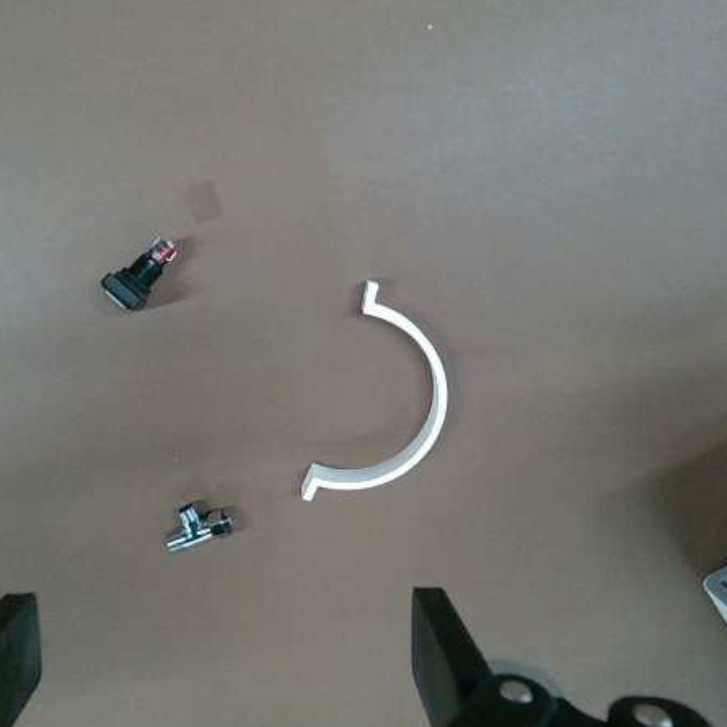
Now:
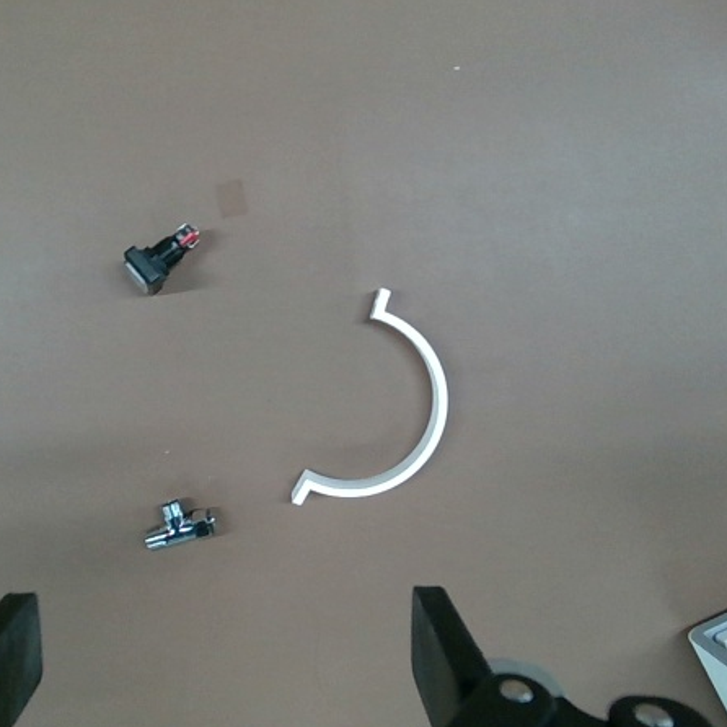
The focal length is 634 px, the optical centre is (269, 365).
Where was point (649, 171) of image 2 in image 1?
[652, 118]
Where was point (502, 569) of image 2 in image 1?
[515, 538]
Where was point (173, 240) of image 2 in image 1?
[149, 258]
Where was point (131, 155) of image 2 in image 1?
[94, 169]
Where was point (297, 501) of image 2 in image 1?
[306, 497]
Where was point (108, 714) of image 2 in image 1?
[155, 694]
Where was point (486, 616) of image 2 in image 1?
[502, 582]
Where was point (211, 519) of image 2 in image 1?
[226, 519]
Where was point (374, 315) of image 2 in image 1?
[364, 309]
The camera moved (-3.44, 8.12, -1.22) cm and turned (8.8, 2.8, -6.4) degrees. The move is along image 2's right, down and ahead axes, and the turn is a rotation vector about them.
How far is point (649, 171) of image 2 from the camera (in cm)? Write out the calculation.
Same point in image 1: (652, 118)
Lens distortion: small
With the camera's turn undone = (652, 118) rotated by (-8.8, -2.8, 6.4) degrees = (615, 268)
Disparity in y = 268 - 171 = 97 px
Pixels from centre = 268 - 365 = -97 px
Depth = (focal length × move down - pixels from centre × move ahead) / disparity = (634 × 8.12 - (-97) × (-1.22)) / 97 = (5148.08 - 118.34) / 97 = 5029.74 / 97 = 51.9 cm
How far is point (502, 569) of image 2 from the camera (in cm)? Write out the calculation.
Same point in image 1: (515, 538)
Lens distortion: small
With the camera's turn undone = (515, 538) rotated by (-8.8, -2.8, 6.4) degrees = (466, 670)
Disparity in y = 670 - 569 = 101 px
Pixels from centre = 670 - 365 = 305 px
Depth = (focal length × move down - pixels from centre × move ahead) / disparity = (634 × 8.12 - 305 × (-1.22)) / 101 = (5148.08 - (-372.1)) / 101 = 5520.18 / 101 = 54.7 cm
